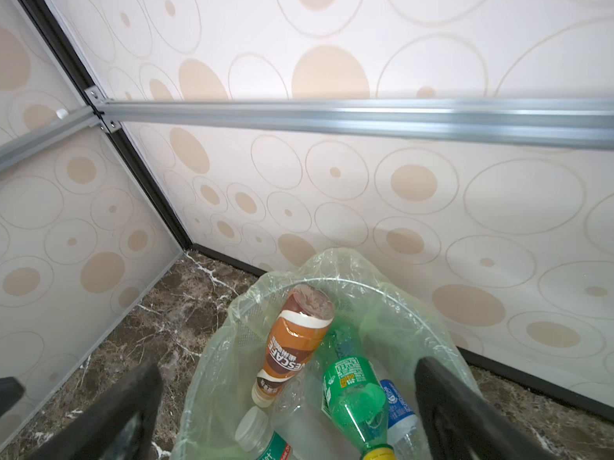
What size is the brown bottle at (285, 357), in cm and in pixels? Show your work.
Physical size ≈ 15.8 cm
Opposite edges: (262, 407), (318, 290)
Apparent size = √((318 - 262)² + (407 - 290)²) = 130 px
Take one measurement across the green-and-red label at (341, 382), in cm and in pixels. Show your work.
Physical size ≈ 5.8 cm
Opposite edges: (323, 393), (370, 365)
Apparent size = √((370 - 323)² + (393 - 365)²) = 55 px
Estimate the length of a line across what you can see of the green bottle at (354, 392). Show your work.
Physical size ≈ 6.3 cm
Opposite edges: (324, 407), (378, 382)
Apparent size = √((378 - 324)² + (407 - 382)²) = 60 px
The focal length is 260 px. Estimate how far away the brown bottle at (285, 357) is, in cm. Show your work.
Distance = focal length · physical size / apparent size = 260 · 15.8 / 130 = 31.6 cm
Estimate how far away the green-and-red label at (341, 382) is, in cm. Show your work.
Distance = focal length · physical size / apparent size = 260 · 5.8 / 55 = 27.4 cm
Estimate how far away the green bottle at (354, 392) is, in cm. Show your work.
Distance = focal length · physical size / apparent size = 260 · 6.3 / 60 = 27.3 cm
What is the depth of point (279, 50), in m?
0.325
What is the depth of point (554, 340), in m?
0.402
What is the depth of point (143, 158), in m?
0.686
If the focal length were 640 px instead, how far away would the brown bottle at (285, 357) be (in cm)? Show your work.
Distance = focal length · physical size / apparent size = 640 · 15.8 / 130 = 77.8 cm
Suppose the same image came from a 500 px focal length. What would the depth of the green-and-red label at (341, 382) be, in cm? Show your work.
Distance = focal length · physical size / apparent size = 500 · 5.8 / 55 = 52.7 cm
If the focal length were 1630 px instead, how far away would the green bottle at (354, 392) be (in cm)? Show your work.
Distance = focal length · physical size / apparent size = 1630 · 6.3 / 60 = 171.2 cm
